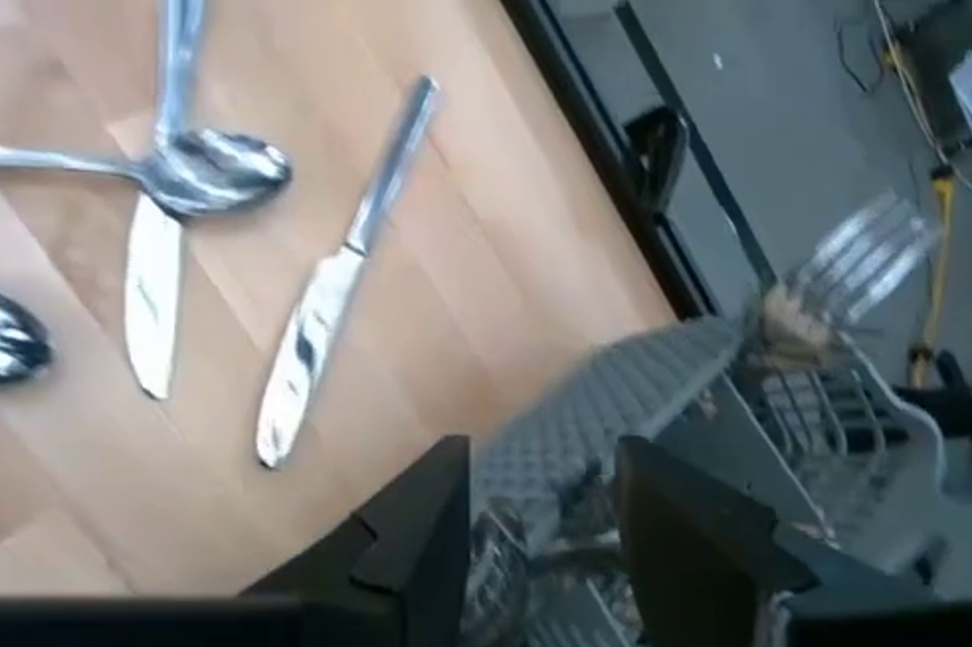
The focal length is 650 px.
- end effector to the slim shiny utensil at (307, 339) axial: 18.6 cm
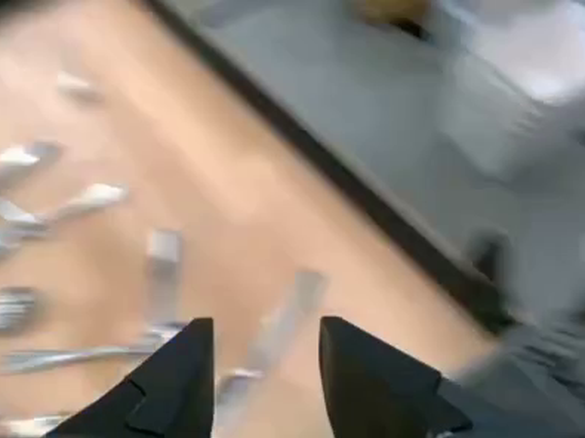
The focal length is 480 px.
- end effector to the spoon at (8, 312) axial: 30.1 cm
